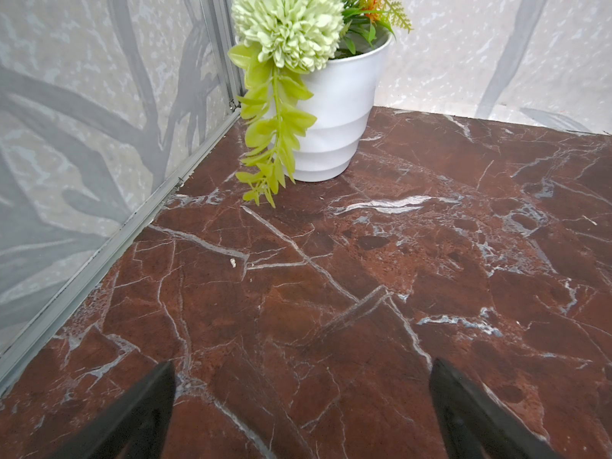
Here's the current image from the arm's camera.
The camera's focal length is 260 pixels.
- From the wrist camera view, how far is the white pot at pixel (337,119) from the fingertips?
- approx 17.9 cm
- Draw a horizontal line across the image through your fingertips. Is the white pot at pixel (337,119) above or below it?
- above
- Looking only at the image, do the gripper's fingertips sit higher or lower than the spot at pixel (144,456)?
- higher
